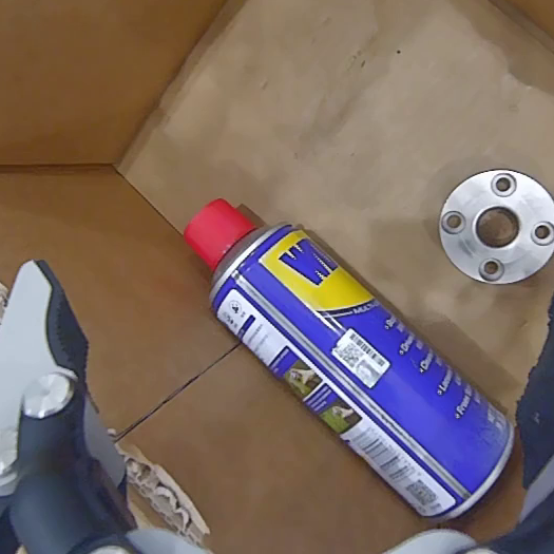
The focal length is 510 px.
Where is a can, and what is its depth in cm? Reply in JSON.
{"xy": [361, 361], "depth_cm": 23.8}
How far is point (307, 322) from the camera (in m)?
0.241
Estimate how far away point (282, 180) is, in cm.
30.1
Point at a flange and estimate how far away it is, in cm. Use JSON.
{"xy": [501, 226], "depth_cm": 25.0}
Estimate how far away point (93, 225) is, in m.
0.269
